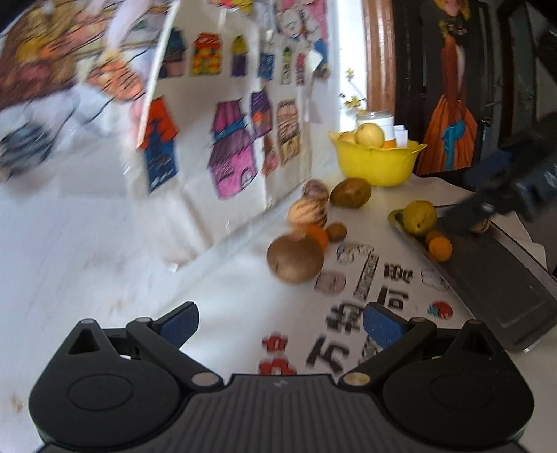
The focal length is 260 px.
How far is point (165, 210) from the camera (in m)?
0.22
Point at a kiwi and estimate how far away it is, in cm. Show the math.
Location: (295, 257)
Edges: (270, 267), (321, 248)
Size in the image = √((321 − 270)² + (267 − 248)²) = 54 px
Real size ≈ 5.8 cm
Depth = focal length × real size ÷ size in the image = 260 × 5.8 ÷ 54 = 27.9 cm
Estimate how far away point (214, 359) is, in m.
0.20
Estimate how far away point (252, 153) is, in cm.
31.2
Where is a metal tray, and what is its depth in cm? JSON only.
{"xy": [496, 282], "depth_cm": 24.9}
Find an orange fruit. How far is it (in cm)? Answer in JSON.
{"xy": [439, 247], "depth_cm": 28.6}
